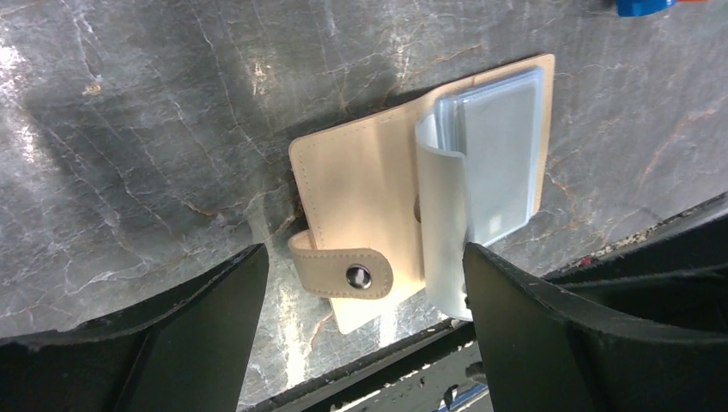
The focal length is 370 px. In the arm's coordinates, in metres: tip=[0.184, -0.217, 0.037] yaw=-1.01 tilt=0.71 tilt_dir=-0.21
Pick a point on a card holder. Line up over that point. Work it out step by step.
Card holder: at (347, 232)
Going straight down, the gripper lands at: (364, 253)
Gap right in the picture ≈ 0.002 m
Gap up in the picture ≈ 0.001 m
Picture right, in the arm's axes = (cos(yaw), sin(yaw)) = (cos(-1.01), sin(-1.01)) = (0.532, -0.847)
Picture up, in the arm's axes = (-sin(yaw), cos(yaw)) = (0.847, 0.532)
Move = gap right · picture right + gap up · picture up = 0.002 · (0.532, -0.847) + 0.001 · (0.847, 0.532) = (0.002, -0.001) m
Target = tip + move = (0.184, -0.217) + (0.002, -0.001) = (0.186, -0.218) m
Length of the move = √(0.002² + (-0.001)²) = 0.002 m
Lined up before moving (within 0.02 m)? 0.002 < 0.02, so yes
